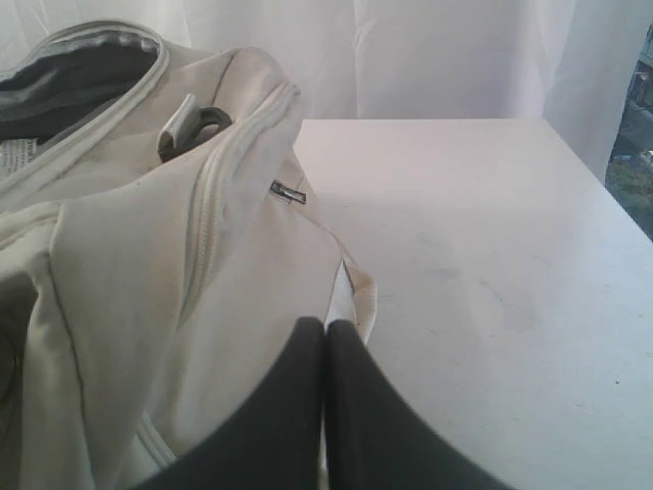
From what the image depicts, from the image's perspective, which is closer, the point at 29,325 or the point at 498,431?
the point at 29,325

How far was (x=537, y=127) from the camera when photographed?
678 mm

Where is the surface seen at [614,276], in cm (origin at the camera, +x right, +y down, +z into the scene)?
(23.2, 4.2, 40.8)

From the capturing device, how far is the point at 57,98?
0.381m

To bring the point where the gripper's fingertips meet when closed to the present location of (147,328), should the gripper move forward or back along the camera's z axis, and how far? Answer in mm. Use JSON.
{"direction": "forward", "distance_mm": 47}

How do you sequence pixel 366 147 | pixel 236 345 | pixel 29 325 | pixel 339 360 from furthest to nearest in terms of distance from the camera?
1. pixel 366 147
2. pixel 236 345
3. pixel 29 325
4. pixel 339 360

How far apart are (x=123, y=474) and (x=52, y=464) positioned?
0.029 m

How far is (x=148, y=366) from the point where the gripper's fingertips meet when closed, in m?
0.077

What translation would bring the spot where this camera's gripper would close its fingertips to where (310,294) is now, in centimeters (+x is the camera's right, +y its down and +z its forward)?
(-0.9, 1.4, 20.5)

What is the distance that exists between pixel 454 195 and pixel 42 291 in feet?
1.444

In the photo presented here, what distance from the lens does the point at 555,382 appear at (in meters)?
0.322

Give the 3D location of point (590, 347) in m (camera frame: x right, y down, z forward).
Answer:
(0.180, 0.085, 0.345)

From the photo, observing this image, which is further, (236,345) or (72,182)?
(236,345)

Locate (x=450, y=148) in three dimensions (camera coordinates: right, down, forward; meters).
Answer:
(0.156, -0.093, 0.629)

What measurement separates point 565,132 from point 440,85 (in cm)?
19.7

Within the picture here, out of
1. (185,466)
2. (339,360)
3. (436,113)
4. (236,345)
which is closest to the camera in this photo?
(185,466)

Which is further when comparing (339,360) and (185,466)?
(339,360)

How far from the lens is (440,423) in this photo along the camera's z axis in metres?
0.300

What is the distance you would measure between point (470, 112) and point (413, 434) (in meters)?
0.765

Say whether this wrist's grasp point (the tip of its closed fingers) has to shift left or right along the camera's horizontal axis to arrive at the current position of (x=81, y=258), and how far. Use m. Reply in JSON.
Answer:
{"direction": "left", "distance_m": 0.074}

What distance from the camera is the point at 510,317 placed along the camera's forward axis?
0.373m

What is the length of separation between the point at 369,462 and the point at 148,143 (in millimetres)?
220

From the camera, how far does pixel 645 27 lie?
2.161 ft

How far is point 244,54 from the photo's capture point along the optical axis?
312mm

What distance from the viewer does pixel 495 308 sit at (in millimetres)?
382

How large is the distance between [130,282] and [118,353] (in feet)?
0.074

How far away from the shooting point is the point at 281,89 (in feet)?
0.932
